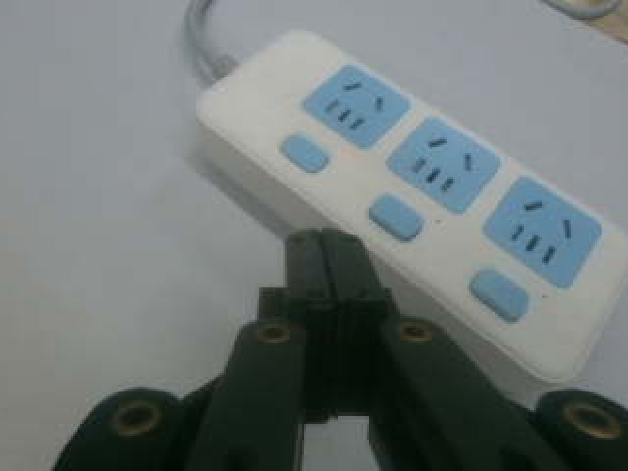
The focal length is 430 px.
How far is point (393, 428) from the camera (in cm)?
6.9
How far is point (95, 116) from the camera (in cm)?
20.1
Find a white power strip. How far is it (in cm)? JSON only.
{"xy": [503, 261], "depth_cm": 14.5}
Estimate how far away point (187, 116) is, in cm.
20.3
